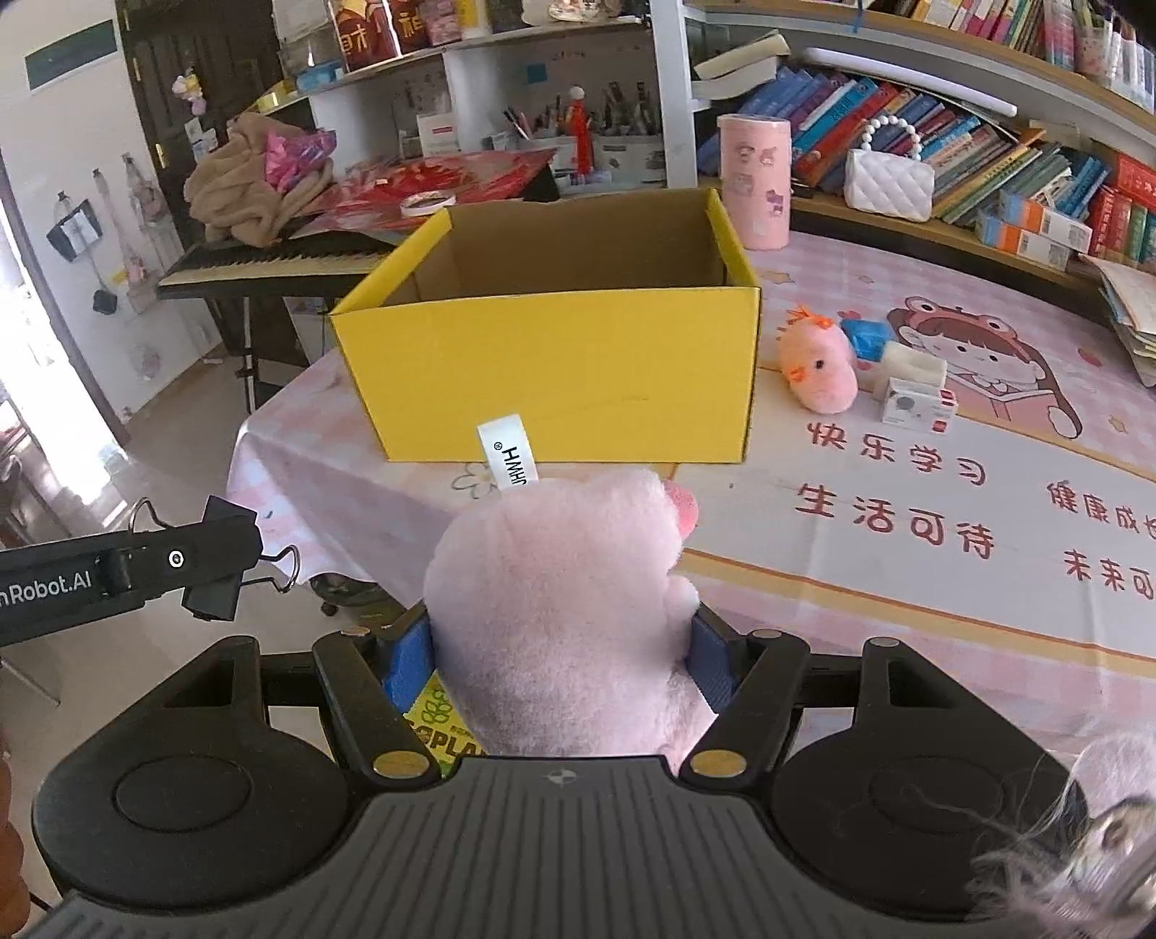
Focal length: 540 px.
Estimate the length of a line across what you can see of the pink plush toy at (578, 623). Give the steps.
Actual span ≈ 5.9 cm
Endpoints: (433, 636), (694, 614)
Apparent span = sqrt((694 - 433)^2 + (636 - 614)^2) = 262 px
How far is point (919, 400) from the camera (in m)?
0.309
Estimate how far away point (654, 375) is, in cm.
28.5
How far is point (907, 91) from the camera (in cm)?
46.7
